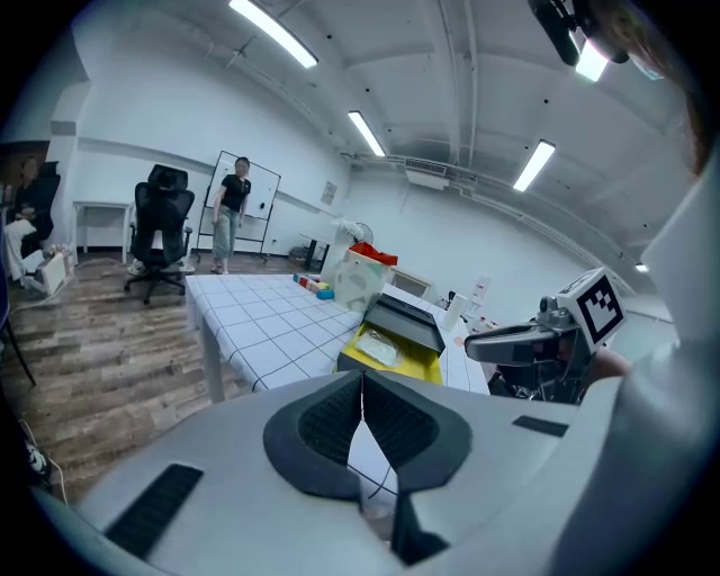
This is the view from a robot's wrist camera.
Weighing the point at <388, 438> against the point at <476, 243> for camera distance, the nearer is the point at <388, 438>.
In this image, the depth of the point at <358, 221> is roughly 4.54 m.
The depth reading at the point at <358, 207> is 4.52 m.
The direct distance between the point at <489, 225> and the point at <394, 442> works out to 4.46 m.
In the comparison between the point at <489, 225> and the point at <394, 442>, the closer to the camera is the point at <394, 442>.
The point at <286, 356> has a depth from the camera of 0.27 m.
